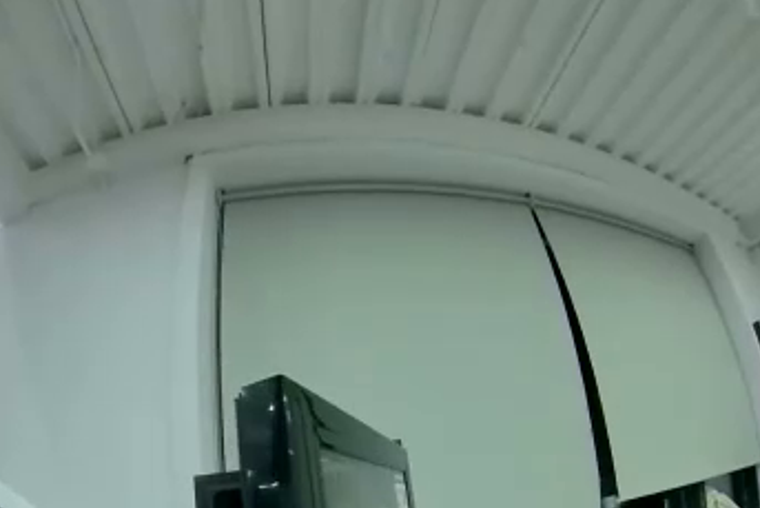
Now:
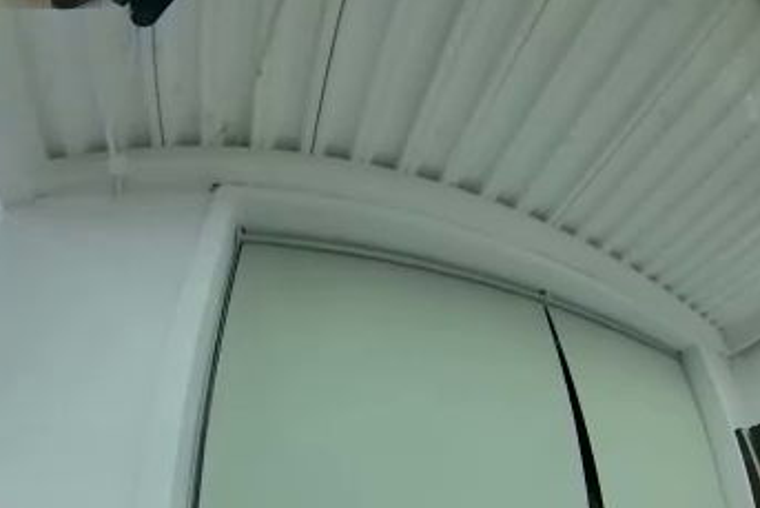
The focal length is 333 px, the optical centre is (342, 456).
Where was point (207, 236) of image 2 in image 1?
[189, 206]
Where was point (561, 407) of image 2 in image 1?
[555, 311]
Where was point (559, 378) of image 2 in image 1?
[551, 282]
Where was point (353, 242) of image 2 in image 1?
[328, 181]
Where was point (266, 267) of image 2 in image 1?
[251, 221]
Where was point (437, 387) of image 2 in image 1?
[421, 304]
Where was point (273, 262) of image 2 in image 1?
[256, 216]
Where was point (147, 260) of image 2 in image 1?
[144, 242]
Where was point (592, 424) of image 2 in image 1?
[589, 327]
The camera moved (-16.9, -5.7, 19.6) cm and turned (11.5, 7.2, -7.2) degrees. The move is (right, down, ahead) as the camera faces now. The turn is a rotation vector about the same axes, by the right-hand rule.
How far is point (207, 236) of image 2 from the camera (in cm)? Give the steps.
In image 1: (189, 206)
Lens distortion: too large to triangulate
Estimated depth ≈ 116.5 cm
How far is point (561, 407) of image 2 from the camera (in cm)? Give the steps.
In image 1: (555, 311)
Lens distortion: too large to triangulate
Estimated depth ≈ 156.6 cm
